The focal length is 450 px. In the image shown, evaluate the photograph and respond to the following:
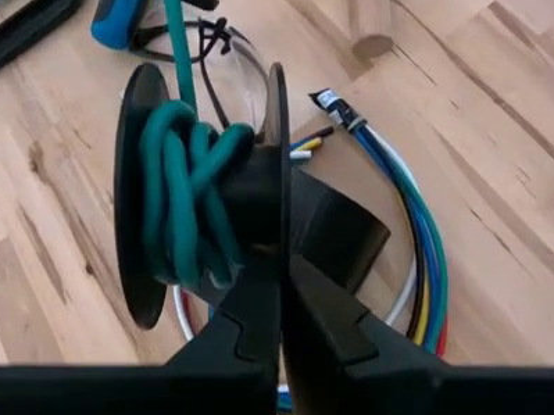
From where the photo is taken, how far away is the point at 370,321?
72 mm

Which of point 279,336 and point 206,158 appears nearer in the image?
point 279,336

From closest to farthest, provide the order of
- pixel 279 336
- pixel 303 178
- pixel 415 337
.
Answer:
pixel 279 336, pixel 303 178, pixel 415 337

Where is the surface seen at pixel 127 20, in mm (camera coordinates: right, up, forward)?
(-118, 148, 341)

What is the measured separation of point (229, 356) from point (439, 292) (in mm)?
233

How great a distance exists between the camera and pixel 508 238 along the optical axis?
28.0 centimetres

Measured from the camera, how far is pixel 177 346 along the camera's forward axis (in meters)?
0.305

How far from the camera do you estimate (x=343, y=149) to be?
1.016 feet

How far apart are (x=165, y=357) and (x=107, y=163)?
0.509 feet

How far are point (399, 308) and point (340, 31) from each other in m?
0.197

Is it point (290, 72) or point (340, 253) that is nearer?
point (340, 253)

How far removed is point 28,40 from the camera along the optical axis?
38.2 centimetres

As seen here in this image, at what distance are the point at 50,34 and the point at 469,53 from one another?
0.345 metres

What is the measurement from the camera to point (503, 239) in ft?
0.920

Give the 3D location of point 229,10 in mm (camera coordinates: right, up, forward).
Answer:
(-38, 157, 353)

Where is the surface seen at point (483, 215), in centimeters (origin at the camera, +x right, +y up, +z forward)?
(12.4, -0.5, 28.5)

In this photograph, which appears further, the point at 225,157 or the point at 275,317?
the point at 225,157

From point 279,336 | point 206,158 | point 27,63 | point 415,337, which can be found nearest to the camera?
point 279,336

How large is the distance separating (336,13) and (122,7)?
0.164 meters

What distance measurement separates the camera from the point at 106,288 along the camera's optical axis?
0.324 metres

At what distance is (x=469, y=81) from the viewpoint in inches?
11.97

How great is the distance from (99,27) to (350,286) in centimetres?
27.5

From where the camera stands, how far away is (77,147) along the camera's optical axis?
1.161 feet
